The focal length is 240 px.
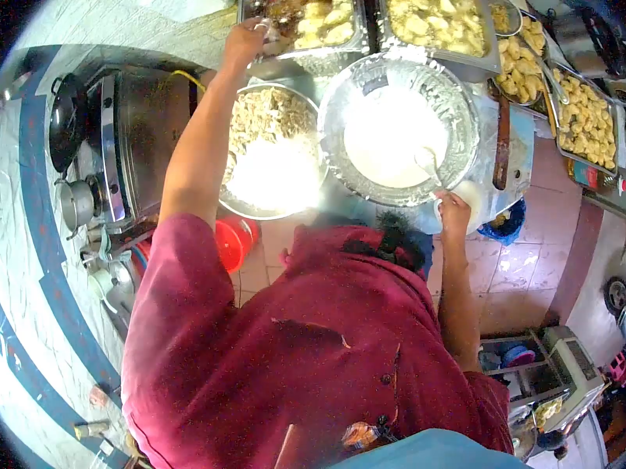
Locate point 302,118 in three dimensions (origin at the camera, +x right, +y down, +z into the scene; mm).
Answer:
(-29, -306, 581)

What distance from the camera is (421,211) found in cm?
65.4

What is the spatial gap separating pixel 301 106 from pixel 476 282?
1.466 meters

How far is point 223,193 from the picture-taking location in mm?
703

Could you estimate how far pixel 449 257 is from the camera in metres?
0.415

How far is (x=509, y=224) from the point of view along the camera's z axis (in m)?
0.993

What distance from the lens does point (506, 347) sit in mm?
1328

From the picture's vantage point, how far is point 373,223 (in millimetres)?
672

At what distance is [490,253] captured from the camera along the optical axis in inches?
49.70

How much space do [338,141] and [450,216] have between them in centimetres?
31.1

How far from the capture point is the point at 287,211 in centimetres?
73.3

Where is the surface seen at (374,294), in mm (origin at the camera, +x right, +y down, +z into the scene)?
(80, 79, 302)

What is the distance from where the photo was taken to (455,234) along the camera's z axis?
0.405 m

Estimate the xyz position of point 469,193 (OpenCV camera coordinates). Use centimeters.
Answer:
(44.4, -12.4, 57.6)
